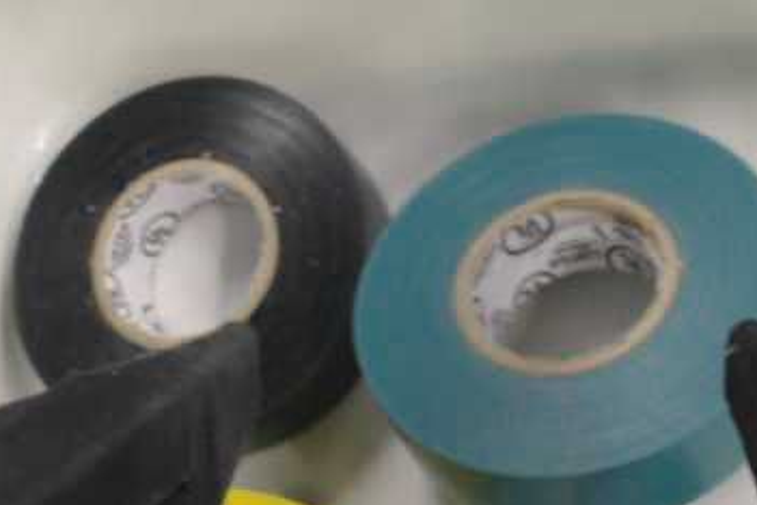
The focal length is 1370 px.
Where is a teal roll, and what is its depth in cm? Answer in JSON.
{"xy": [609, 437], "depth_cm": 20.1}
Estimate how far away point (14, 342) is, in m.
0.280
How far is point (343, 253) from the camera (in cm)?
24.2
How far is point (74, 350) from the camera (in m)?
0.252
